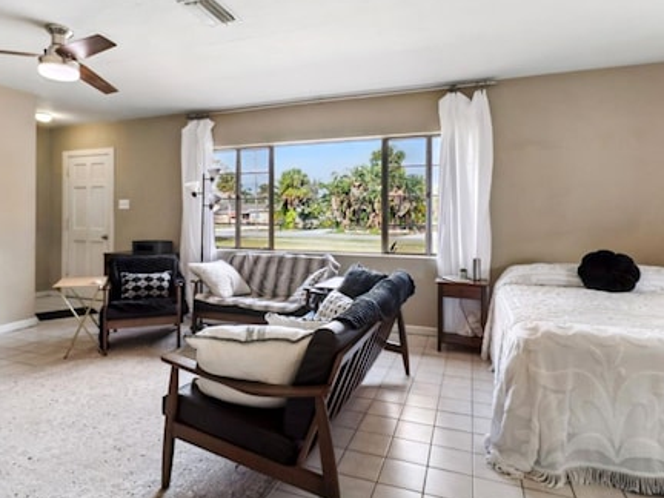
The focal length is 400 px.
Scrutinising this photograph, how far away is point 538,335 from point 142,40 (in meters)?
3.40

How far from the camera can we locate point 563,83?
3.78 metres

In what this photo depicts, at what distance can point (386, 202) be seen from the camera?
4513mm

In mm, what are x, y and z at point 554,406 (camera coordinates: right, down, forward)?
(1096, 770, 2079)

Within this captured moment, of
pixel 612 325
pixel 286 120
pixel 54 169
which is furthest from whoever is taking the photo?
pixel 54 169

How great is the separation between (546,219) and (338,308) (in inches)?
103

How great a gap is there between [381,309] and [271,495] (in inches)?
39.7

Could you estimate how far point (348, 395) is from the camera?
6.94ft

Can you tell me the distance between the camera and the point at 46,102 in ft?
15.1

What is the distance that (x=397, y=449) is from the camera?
2.33m

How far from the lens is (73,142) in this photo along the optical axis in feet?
19.0

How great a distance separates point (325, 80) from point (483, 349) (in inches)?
117

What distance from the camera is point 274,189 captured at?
5.00 m

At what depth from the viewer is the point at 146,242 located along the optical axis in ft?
16.0

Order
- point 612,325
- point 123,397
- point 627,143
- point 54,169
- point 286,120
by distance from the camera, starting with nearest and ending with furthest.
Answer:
point 612,325
point 123,397
point 627,143
point 286,120
point 54,169

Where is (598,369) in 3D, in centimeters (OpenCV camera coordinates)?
(130, 58, 204)

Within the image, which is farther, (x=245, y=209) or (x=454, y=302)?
(x=245, y=209)

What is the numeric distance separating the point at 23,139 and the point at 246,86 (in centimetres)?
266

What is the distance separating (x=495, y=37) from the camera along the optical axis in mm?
2984

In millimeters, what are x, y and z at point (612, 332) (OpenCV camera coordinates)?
(1409, 411, 2094)

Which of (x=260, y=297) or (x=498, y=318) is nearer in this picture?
(x=498, y=318)

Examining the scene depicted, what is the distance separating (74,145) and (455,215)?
557 cm

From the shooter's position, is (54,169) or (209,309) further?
(54,169)
